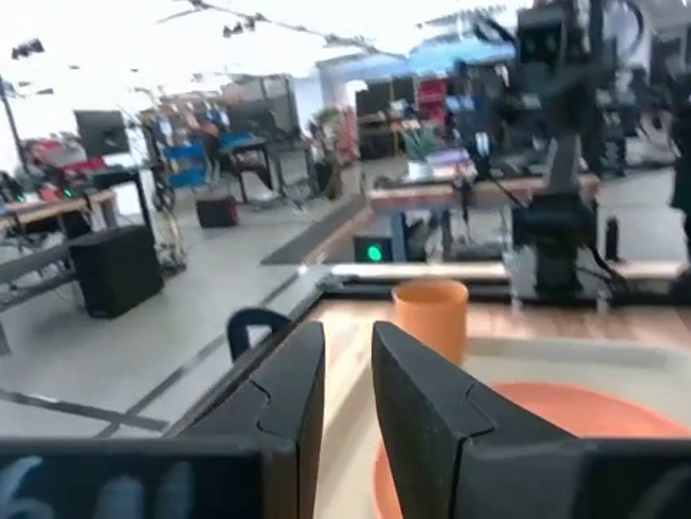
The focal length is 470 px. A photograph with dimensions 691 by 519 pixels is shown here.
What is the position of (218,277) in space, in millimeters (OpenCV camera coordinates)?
(-1039, 147, 3726)

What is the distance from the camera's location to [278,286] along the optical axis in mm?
3378

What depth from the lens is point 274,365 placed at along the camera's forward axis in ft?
0.260

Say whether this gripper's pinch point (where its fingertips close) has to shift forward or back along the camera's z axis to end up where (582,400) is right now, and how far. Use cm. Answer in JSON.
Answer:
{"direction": "forward", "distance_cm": 31.9}

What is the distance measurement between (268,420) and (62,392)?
2.713 metres

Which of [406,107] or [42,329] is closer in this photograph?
[42,329]

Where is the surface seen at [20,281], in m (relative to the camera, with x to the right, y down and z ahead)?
(-2.430, 0.167, 3.287)

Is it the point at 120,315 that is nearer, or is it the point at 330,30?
the point at 120,315

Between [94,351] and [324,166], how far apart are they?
3622 millimetres

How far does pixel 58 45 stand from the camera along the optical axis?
4315mm

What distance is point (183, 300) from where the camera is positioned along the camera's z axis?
331.5 cm

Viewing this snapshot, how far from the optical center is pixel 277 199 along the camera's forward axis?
581.9 cm

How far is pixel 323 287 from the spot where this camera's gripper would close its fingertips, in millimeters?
707

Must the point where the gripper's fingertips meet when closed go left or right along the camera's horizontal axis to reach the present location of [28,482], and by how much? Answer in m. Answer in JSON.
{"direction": "left", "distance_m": 0.026}

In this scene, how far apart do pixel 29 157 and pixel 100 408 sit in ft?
7.986

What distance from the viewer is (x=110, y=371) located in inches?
95.59

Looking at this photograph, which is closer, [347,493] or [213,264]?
[347,493]

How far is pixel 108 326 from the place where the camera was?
119.22 inches

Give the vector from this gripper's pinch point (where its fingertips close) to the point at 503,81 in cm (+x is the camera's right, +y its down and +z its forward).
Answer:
(16.0, -20.3, 38.3)

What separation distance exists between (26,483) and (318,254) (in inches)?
155.30

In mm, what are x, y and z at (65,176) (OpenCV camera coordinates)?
(-2192, -649, 3477)

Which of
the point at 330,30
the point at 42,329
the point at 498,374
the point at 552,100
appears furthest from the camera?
the point at 330,30

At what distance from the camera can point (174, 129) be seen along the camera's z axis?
210.27 inches

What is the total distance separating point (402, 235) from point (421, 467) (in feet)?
5.677

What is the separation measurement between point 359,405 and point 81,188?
3.740 meters

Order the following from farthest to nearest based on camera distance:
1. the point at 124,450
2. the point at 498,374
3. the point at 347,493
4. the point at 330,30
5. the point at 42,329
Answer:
the point at 330,30
the point at 42,329
the point at 498,374
the point at 347,493
the point at 124,450

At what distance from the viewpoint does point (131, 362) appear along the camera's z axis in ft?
8.180
